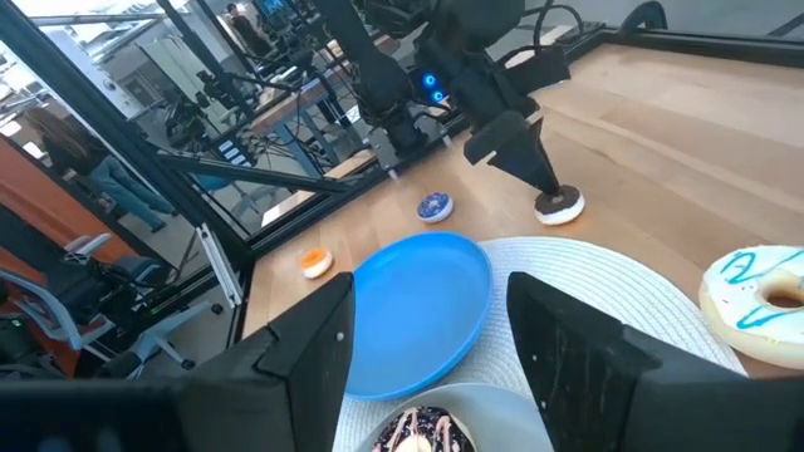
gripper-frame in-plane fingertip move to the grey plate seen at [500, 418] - 6.0 cm right, 17.9 cm down
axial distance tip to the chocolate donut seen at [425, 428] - 12.6 cm
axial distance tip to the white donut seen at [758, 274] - 13.6 cm
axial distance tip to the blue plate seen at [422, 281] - 30.9 cm
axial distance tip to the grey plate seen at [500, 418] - 13.2 cm
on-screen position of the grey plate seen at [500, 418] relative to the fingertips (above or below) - below
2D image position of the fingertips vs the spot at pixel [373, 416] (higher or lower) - higher
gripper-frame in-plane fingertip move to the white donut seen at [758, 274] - 21.8 cm right, 6.3 cm down
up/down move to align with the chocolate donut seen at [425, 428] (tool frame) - 18.2 cm down
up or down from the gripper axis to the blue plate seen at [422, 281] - down
